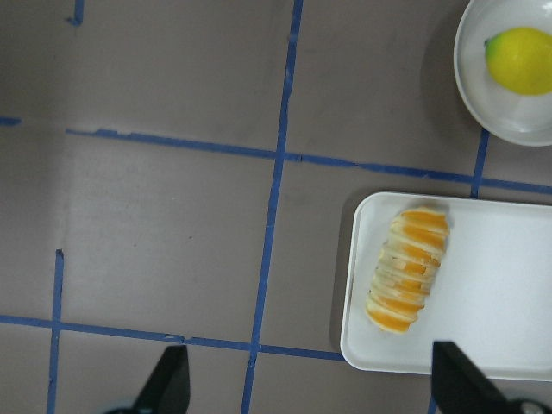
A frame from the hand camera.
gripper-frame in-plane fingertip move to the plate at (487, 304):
24.8 cm right / 10.0 cm down.
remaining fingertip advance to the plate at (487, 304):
33.0 cm.
